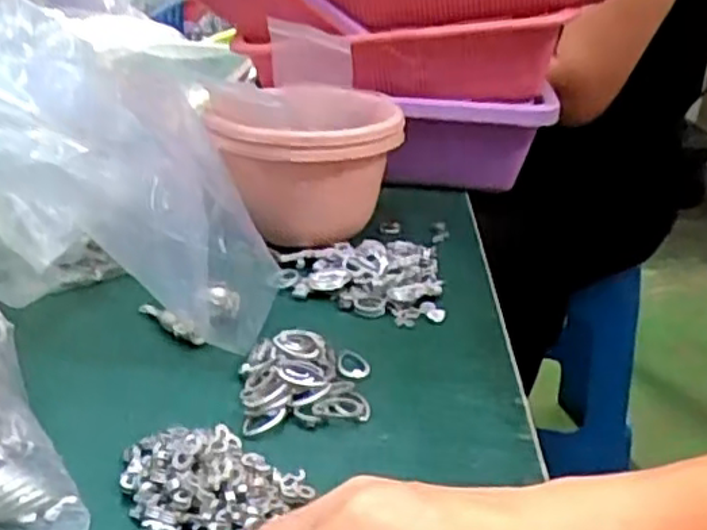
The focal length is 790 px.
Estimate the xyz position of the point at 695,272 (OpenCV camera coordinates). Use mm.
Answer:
(923, 20, 2160)

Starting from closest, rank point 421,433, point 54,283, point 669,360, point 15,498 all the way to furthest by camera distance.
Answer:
1. point 15,498
2. point 421,433
3. point 54,283
4. point 669,360

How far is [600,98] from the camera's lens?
0.92 meters

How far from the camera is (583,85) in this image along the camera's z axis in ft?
2.89

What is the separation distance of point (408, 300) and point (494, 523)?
0.944 feet

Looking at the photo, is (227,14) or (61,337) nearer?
(61,337)

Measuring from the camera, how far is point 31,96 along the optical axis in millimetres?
477

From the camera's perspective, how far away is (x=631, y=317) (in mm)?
1181

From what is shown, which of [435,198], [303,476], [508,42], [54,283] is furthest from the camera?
[435,198]

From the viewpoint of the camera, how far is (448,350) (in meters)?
0.49

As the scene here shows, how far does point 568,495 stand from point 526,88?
0.53 m

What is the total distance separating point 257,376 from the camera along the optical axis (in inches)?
17.01

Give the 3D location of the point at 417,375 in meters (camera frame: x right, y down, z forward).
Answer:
(0.037, 0.064, 0.461)

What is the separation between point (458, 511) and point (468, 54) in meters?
0.53

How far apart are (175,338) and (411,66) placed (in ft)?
1.21

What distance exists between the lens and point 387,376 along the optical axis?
0.45 metres

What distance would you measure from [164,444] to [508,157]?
1.482 feet

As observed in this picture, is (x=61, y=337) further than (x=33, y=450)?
Yes

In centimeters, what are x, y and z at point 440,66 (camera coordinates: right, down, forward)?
(7.8, -17.9, 71.8)

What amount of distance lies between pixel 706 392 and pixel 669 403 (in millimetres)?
117

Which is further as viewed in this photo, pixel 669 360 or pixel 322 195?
pixel 669 360

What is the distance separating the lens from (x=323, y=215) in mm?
603

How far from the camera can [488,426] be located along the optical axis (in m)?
0.41
